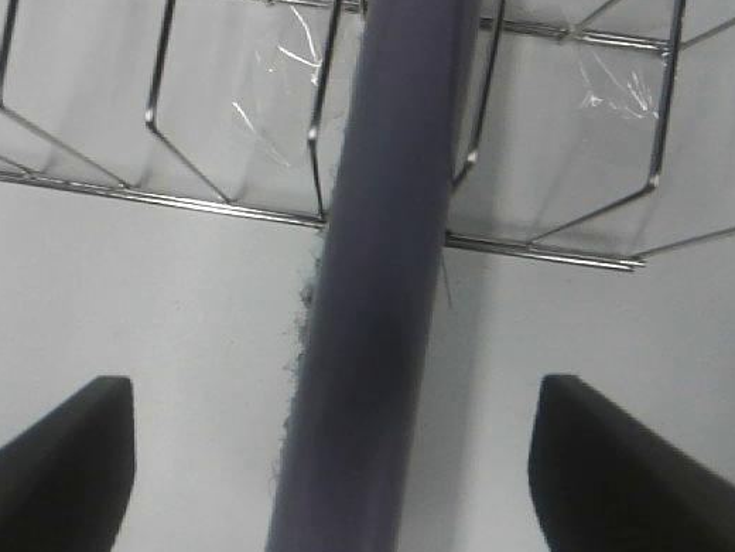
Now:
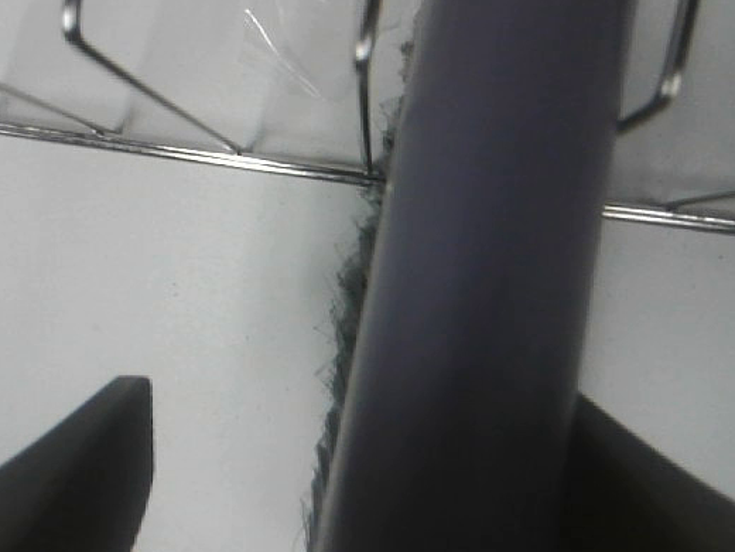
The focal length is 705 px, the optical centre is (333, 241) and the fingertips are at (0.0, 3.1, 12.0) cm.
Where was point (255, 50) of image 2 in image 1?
[240, 130]
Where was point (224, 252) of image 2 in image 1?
[215, 277]
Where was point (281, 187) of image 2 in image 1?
[258, 229]
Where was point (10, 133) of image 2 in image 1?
[56, 187]
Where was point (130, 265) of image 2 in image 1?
[144, 287]
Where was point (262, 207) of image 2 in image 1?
[244, 243]
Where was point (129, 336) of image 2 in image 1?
[141, 340]
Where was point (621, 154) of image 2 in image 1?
[497, 209]
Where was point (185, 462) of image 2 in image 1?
[183, 439]
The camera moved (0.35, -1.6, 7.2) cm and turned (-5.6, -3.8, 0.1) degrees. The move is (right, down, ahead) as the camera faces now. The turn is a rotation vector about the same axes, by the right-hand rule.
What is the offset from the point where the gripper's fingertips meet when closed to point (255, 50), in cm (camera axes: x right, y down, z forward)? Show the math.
In image 1: (240, 130)
Lens distortion: small
With the camera's turn undone = (240, 130) rotated by (5.6, 3.8, -0.1) degrees = (286, 59)
Parallax in x = 286 - 255 = 31 px
Pixels from centre = 286 - 333 = -47 px
Depth = (focal length · move right - pixels from centre · move ahead) / parallax = (705 · 0.35 - (-47) · 7.2) / 31 = (246.75 - (-338.4)) / 31 = 585.15 / 31 = 18.9 cm
Right of the camera = (x - centre x) · depth / focal length = (255 - 333) · 18.9 / 705 = -2.1 cm
Down from the camera = (y - centre y) · depth / focal length = (50 - 241) · 18.9 / 705 = -5.1 cm
Offset = (right, down, depth) - fingertips = (-2.1, -5.1, 18.9) - (0.0, 3.1, 12.0) = (-2.1, -8.2, 6.9) cm
Between the fingers? no
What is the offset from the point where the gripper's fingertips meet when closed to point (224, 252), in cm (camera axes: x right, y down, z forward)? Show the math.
In image 1: (215, 277)
Lens distortion: small
With the camera's turn undone = (215, 277) rotated by (5.6, 3.8, -0.1) degrees = (263, 208)
Parallax in y = 208 - 252 = -44 px
Pixels from centre = 208 - 241 = -33 px
Depth = (focal length · move down - pixels from centre · move ahead) / parallax = (705 · (-1.6) - (-33) · 7.2) / (-44) = (-1128 - (-237.6)) / (-44) = -890.4 / (-44) = 20.2 cm
Right of the camera = (x - centre x) · depth / focal length = (224 - 333) · 20.2 / 705 = -3.1 cm
Down from the camera = (y - centre y) · depth / focal length = (252 - 241) · 20.2 / 705 = 0.3 cm
Offset = (right, down, depth) - fingertips = (-3.1, 0.3, 20.2) - (0.0, 3.1, 12.0) = (-3.1, -2.8, 8.2) cm
Between the fingers? no
